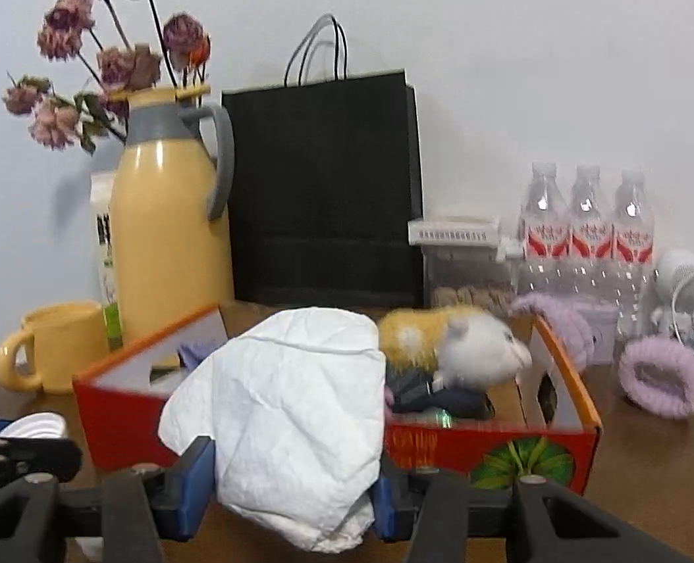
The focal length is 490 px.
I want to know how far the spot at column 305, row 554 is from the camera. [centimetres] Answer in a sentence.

The camera is separated from the spot at column 305, row 554 by 23.2 centimetres.

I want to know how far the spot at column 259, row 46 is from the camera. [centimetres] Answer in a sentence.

The camera is separated from the spot at column 259, row 46 by 68.7 centimetres.

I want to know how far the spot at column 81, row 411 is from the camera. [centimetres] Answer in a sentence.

The camera is separated from the spot at column 81, row 411 by 29.3 centimetres.

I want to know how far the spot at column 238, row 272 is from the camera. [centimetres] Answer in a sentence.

The camera is separated from the spot at column 238, row 272 by 64.4 centimetres.

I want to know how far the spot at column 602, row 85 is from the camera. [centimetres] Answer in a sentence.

The camera is separated from the spot at column 602, row 85 by 57.4 centimetres.

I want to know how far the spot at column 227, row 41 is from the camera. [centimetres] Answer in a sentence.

The camera is separated from the spot at column 227, row 41 by 69.7 centimetres.

